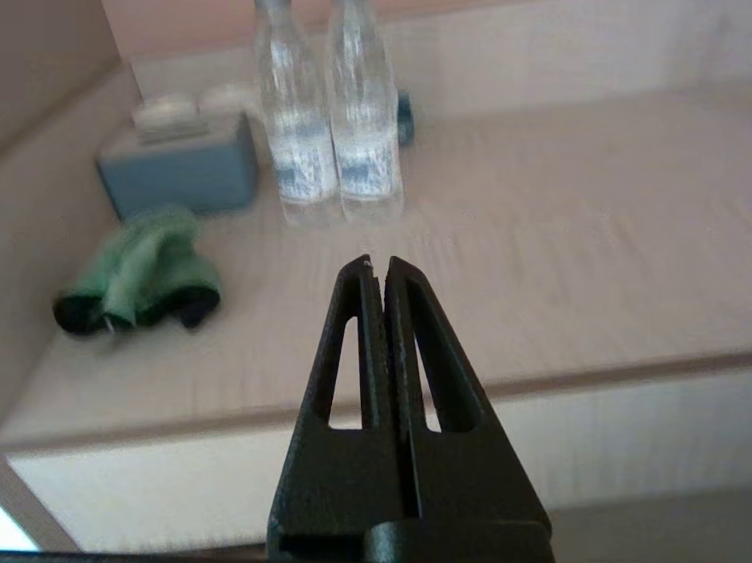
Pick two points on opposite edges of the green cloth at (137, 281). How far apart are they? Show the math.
Actual size: about 13.2 cm
Endpoints: (54, 311), (203, 258)
Size in the image = sqrt((203 - 54)^2 + (311 - 258)^2) = 158 px
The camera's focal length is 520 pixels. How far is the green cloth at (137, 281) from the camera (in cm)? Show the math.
Distance from the camera = focal length * actual size / size in the image = 520 * 13.2 / 158 = 43.4 cm
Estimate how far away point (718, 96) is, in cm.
70.3
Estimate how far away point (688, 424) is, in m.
0.378
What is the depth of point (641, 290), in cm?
40.9
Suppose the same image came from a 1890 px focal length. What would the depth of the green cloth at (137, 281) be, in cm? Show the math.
Distance from the camera = focal length * actual size / size in the image = 1890 * 13.2 / 158 = 157.9 cm
